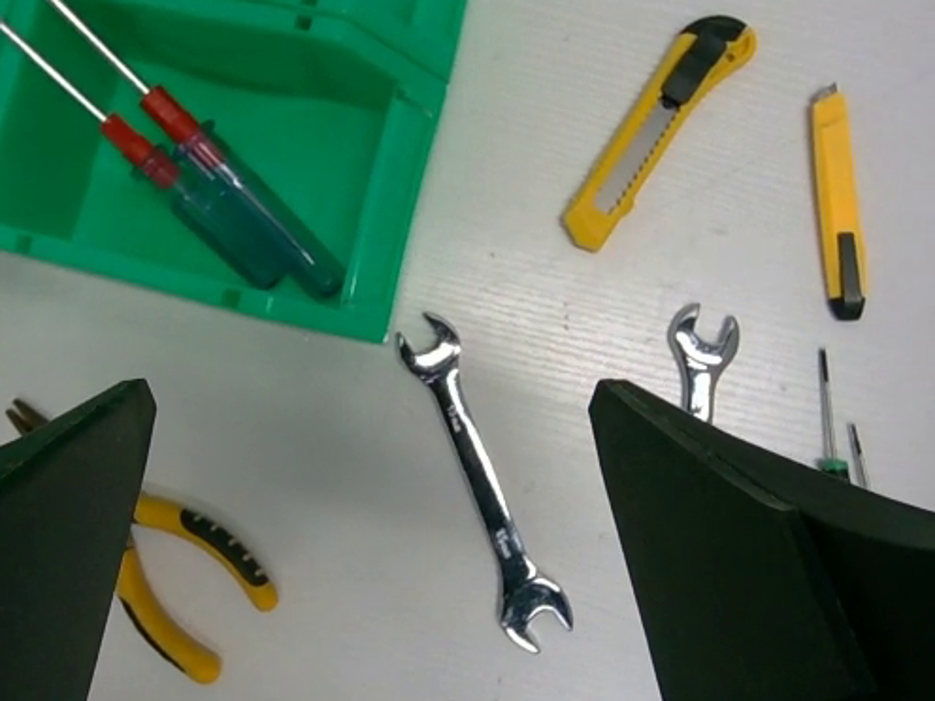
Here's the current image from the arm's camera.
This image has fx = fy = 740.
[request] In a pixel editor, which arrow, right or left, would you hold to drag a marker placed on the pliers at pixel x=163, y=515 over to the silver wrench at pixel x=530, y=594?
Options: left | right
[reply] right
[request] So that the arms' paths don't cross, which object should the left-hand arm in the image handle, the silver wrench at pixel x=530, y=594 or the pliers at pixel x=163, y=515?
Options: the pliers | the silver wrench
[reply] the pliers
